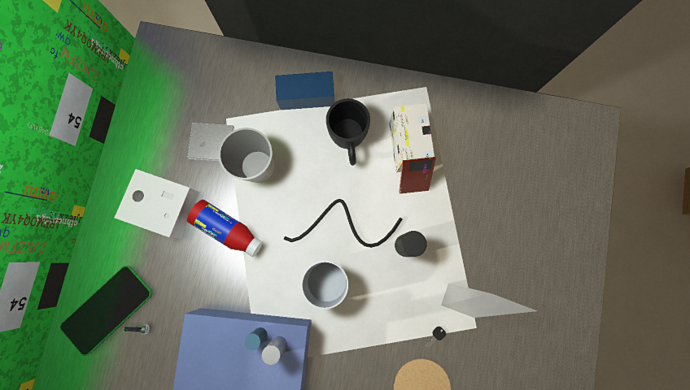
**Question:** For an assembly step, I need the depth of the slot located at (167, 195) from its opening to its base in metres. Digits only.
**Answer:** 0.004

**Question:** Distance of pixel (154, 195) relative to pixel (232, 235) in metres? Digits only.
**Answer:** 0.144

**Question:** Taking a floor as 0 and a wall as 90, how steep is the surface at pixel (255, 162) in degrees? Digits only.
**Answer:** 0

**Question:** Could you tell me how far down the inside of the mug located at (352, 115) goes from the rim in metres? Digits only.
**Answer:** 0.068

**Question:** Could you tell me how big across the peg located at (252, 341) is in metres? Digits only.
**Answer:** 0.022

